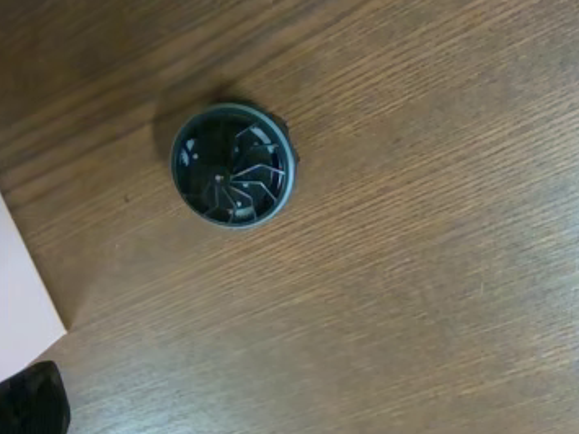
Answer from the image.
[request] Is pixel x=227, y=376 or pixel x=318, y=188 the nearer one?
[reply] Pixel x=318, y=188
[request] Camera distance of pixel x=294, y=255? Roughly is fine.
[reply] 251 millimetres
[request] From this vantage point, how far off is pixel x=271, y=260? Roughly is fine.
[reply] 254 millimetres
